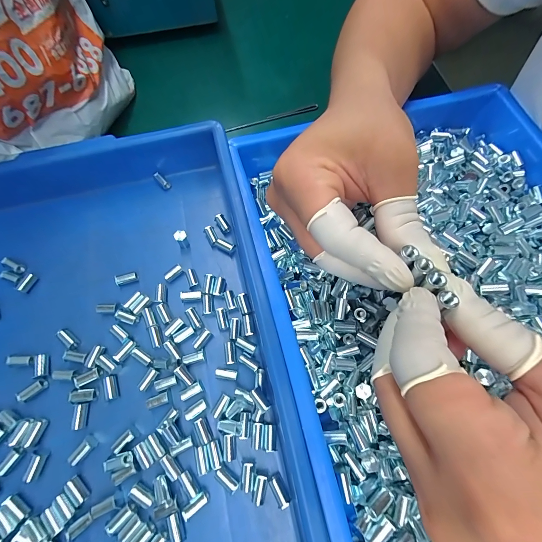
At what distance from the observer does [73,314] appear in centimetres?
23.0

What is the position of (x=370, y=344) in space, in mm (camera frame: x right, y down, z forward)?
(72, 53, 200)

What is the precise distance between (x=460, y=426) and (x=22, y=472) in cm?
26.2

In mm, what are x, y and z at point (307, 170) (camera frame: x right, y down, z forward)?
(19, -51, 139)

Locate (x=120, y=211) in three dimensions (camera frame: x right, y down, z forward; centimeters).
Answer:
(-15.1, -6.0, 27.6)

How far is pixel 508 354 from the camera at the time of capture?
0.107 meters

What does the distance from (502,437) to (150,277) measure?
9.43 inches

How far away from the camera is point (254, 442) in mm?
193

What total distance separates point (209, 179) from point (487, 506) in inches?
11.57

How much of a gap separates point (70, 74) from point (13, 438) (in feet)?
0.973

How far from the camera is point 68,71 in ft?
0.794

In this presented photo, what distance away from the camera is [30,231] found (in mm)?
265

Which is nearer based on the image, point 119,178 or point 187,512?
point 187,512

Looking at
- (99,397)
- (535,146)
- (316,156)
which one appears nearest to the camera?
(316,156)

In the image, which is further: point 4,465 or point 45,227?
point 45,227

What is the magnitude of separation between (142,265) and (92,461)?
0.149 m

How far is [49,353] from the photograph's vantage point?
0.716ft

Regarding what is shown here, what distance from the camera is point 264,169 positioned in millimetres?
287

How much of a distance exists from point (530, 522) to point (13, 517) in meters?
0.271

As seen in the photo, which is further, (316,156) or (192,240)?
(192,240)

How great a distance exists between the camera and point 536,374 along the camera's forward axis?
0.099m

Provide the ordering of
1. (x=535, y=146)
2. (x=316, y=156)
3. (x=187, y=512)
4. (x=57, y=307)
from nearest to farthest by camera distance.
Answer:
(x=316, y=156) < (x=187, y=512) < (x=57, y=307) < (x=535, y=146)

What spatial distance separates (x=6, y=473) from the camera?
18.5 centimetres
